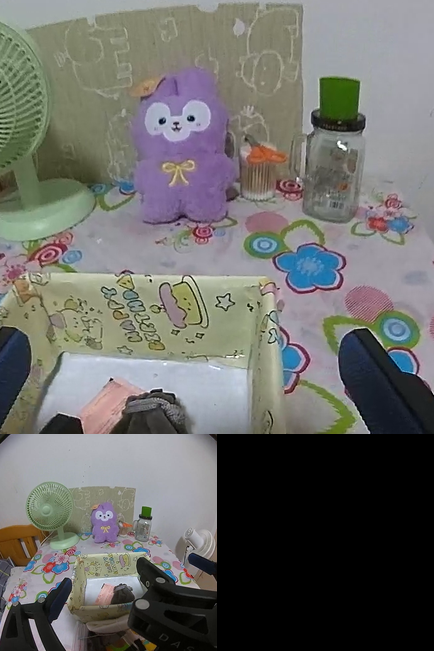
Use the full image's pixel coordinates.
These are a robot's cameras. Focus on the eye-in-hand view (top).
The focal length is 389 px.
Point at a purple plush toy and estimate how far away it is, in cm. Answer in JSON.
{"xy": [180, 147], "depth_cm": 50.6}
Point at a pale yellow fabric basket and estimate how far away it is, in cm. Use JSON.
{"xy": [268, 377], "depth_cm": 19.8}
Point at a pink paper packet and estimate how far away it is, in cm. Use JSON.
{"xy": [101, 411], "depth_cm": 26.7}
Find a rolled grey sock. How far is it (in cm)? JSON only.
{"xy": [146, 432], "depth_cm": 22.5}
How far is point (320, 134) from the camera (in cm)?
46.1
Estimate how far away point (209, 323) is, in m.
0.28
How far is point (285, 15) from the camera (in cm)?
50.2
